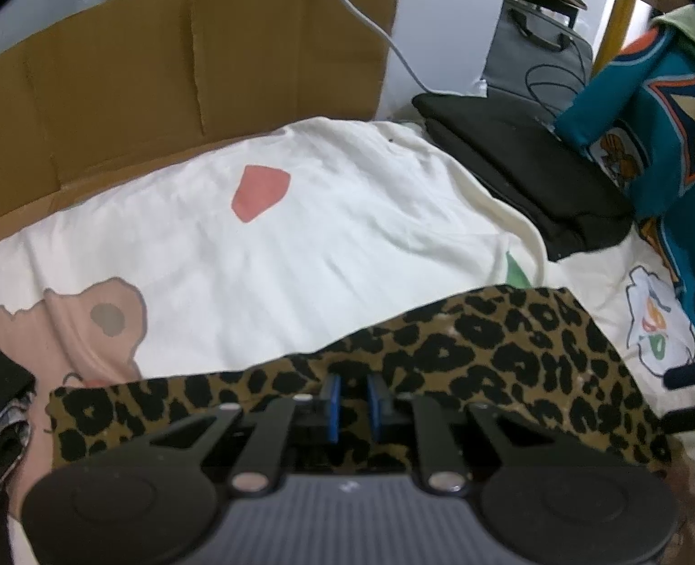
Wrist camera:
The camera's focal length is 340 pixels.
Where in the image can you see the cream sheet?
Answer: (x=271, y=237)
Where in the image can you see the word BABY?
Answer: not visible
